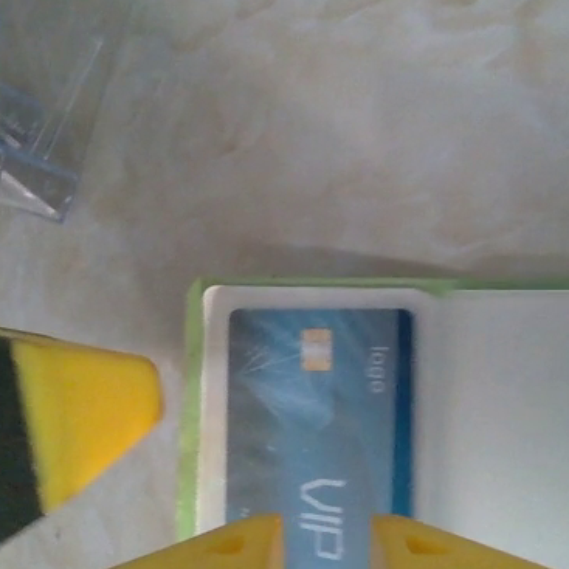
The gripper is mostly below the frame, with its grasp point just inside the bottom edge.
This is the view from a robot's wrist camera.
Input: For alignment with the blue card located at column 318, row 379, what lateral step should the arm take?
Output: left: 0.2 cm
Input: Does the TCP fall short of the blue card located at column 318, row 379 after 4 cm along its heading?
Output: yes
